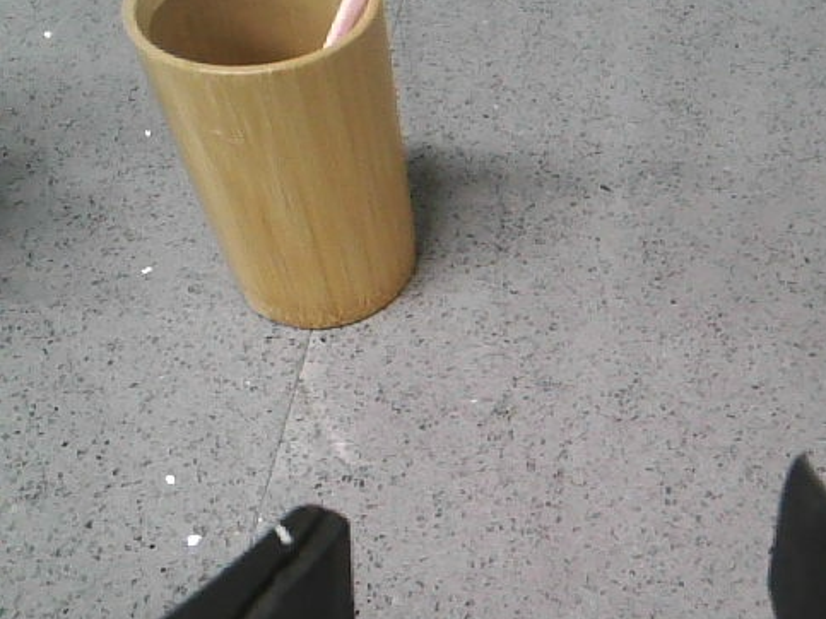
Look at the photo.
Would turning the camera left swing it away from or toward the cup?
toward
Right or left: which direction should I push the cup to close its gap with the photo's centre line?
right
